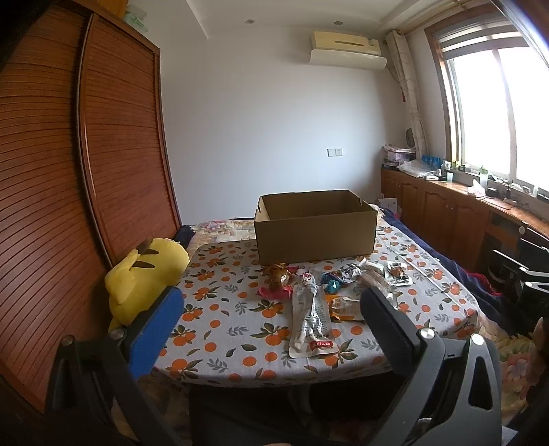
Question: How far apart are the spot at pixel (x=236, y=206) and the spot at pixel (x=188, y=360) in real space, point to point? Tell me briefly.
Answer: ~2115 mm

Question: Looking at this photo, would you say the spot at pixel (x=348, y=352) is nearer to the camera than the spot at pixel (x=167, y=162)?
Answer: Yes

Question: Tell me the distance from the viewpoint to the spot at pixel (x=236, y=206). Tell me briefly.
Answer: Estimated at 2320 mm.

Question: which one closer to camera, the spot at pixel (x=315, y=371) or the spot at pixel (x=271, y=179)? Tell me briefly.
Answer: The spot at pixel (x=315, y=371) is nearer.

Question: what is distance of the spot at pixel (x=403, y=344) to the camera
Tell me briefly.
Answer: Roughly 63 mm.

